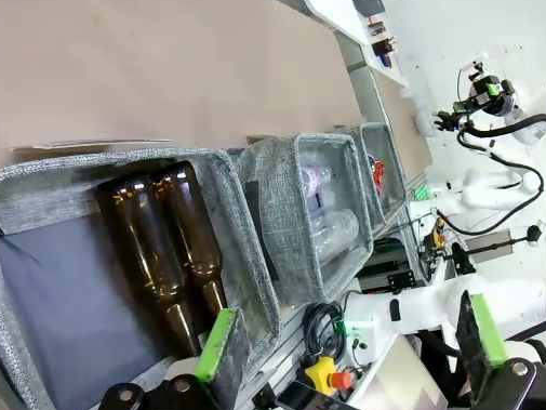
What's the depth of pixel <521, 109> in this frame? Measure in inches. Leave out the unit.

31

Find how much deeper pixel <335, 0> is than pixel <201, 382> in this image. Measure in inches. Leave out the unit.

47

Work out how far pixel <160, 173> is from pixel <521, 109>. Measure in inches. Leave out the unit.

34

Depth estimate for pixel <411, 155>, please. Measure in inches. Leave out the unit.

84

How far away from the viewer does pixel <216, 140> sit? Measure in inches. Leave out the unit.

21

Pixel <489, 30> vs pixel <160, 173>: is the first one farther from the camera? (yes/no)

Yes

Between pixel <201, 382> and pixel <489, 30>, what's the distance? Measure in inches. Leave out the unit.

148

